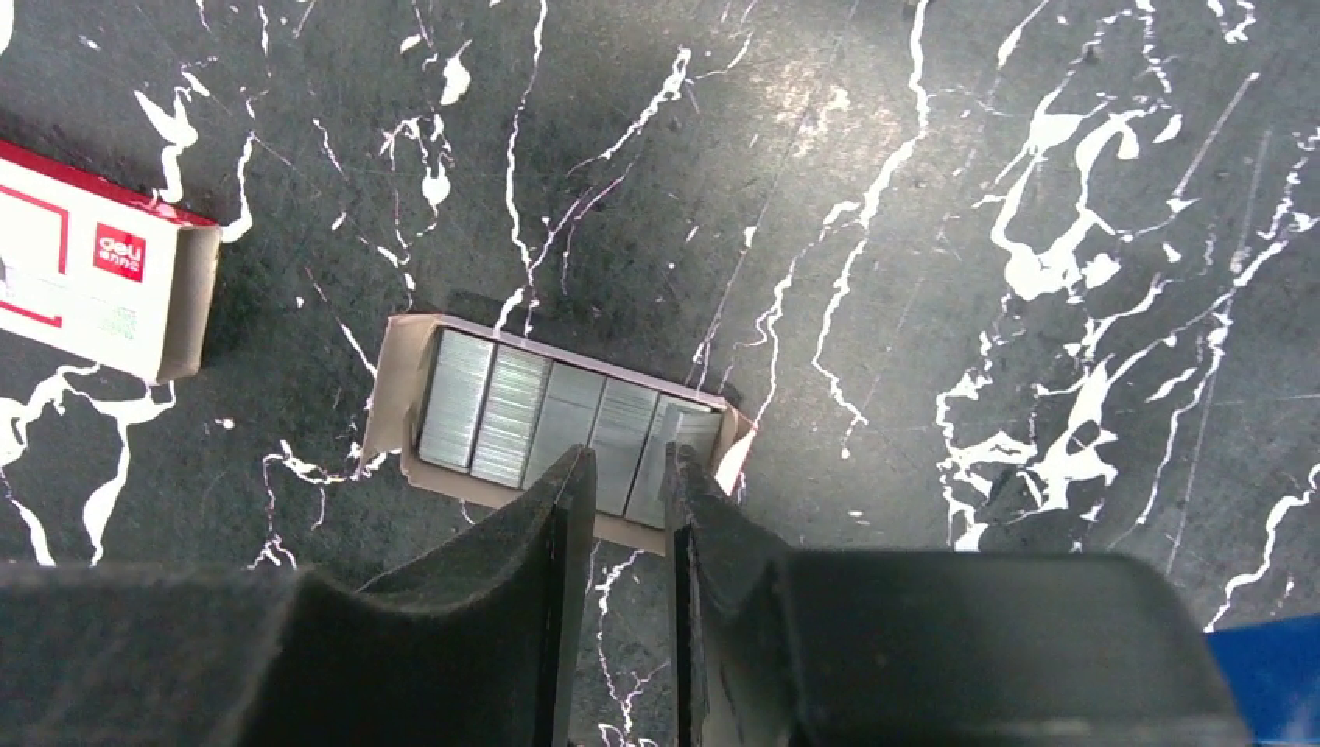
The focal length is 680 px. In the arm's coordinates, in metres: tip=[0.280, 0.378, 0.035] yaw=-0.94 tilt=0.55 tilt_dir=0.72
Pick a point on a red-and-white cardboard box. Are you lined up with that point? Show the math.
Red-and-white cardboard box: pixel (108, 256)
Where the gripper would land: (630, 438)
Error right in the picture ≈ -0.105 m
Error up in the picture ≈ 0.044 m
Picture right, in the arm's axes = (cos(yaw), sin(yaw)) = (cos(-0.94), sin(-0.94)) = (0.590, -0.808)
Picture up, in the arm's axes = (-sin(yaw), cos(yaw)) = (0.808, 0.590)
Move = error right × picture right + error up × picture up = -0.105 × (0.590, -0.808) + 0.044 × (0.808, 0.590) = (-0.026, 0.111) m
New position = tip + move = (0.280, 0.378) + (-0.026, 0.111) = (0.254, 0.489) m
Distance to move = √((-0.026)² + 0.111²) = 0.114 m
Lined up (within 0.02 m)? 0.114 ≥ 0.02, so no
